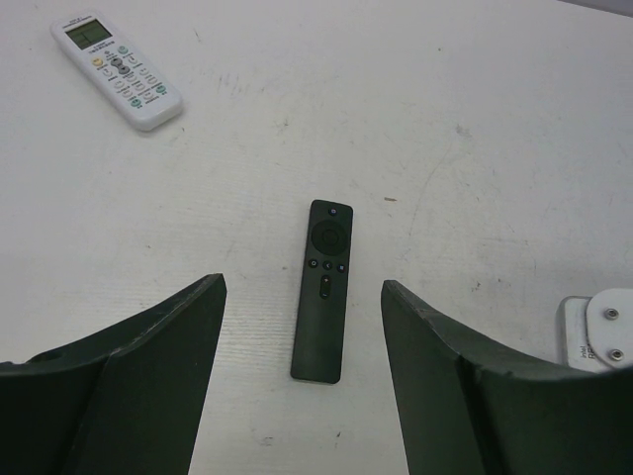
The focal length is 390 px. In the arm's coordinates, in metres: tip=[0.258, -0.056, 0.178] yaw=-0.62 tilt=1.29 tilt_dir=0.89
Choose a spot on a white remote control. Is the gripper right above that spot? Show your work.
White remote control: at (148, 101)
Spot straight below the gripper: (263, 346)
Gap right in the image ≈ -0.113 m
Gap up in the image ≈ 0.195 m
Image right, in the arm's axes = (cos(yaw), sin(yaw)) = (cos(-0.62), sin(-0.62)) = (0.814, -0.581)
Image up, in the arm's axes = (-sin(yaw), cos(yaw)) = (0.581, 0.814)
Move = gap right * image right + gap up * image up = -0.113 * (0.814, -0.581) + 0.195 * (0.581, 0.814) = (0.021, 0.224) m
Target = tip + move = (0.258, -0.056) + (0.021, 0.224) = (0.279, 0.168) m
Distance to move = sqrt(0.021^2 + 0.224^2) = 0.225 m
Lined up (within 0.02 m)? 0.225 >= 0.02, so no
